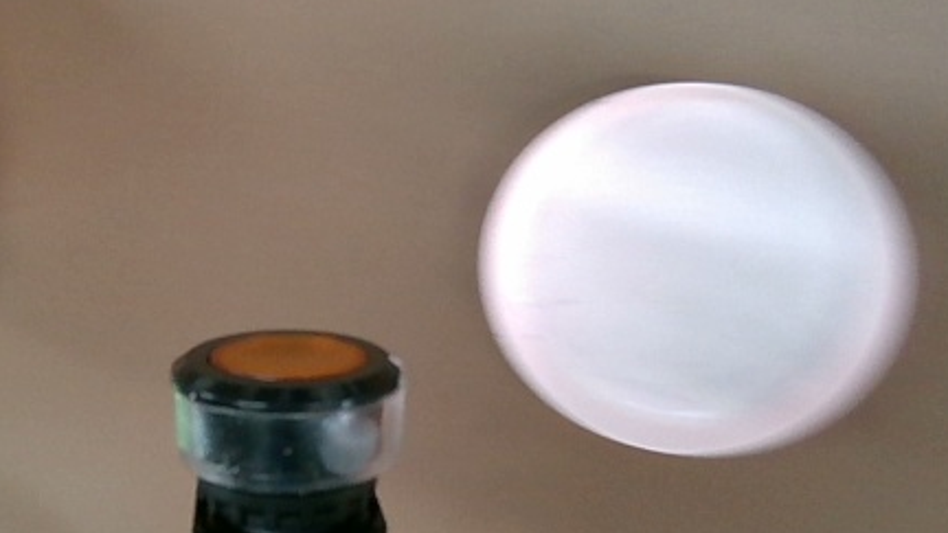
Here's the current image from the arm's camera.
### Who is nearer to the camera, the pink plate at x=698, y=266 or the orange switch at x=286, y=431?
The orange switch, I think.

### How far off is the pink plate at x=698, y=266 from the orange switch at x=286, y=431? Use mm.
~332 mm

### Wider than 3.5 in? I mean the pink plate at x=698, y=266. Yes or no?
Yes.

